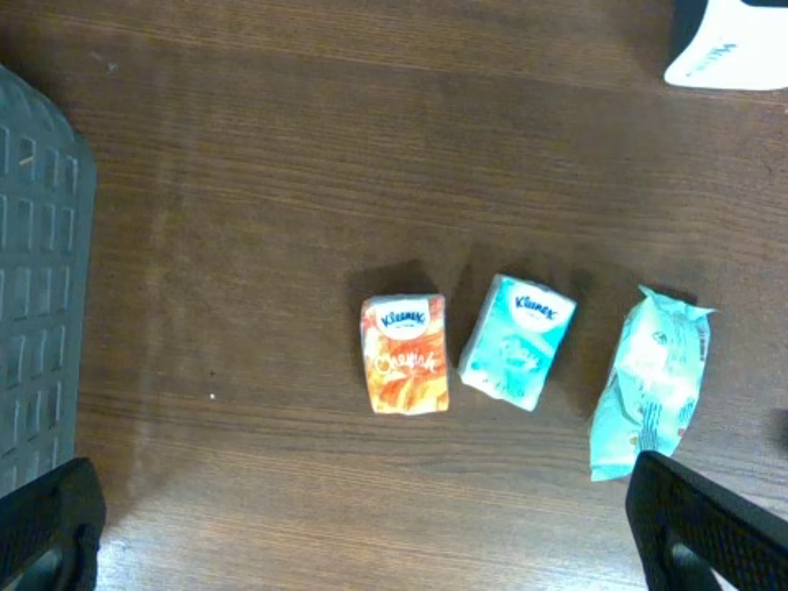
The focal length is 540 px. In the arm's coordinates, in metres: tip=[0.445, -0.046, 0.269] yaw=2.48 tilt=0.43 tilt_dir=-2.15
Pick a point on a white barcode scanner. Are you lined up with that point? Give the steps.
White barcode scanner: pixel (749, 43)
Spot straight below the gripper: (382, 339)
Error right in the picture ≈ 0.209 m
Error up in the picture ≈ 0.177 m
Picture right, in the arm's axes = (cos(yaw), sin(yaw)) = (cos(2.48), sin(2.48)) = (-0.789, 0.614)
Picture up, in the arm's axes = (-sin(yaw), cos(yaw)) = (-0.614, -0.789)
Move = error right × picture right + error up × picture up = 0.209 × (-0.789, 0.614) + 0.177 × (-0.614, -0.789) = (-0.274, -0.011) m
Goal = tip + move = (0.445, -0.046) + (-0.274, -0.011) = (0.171, -0.057) m
Length of the move = √((-0.274)² + (-0.011)²) = 0.274 m
Lined up (within 0.02 m)? 0.274 ≥ 0.02, so no
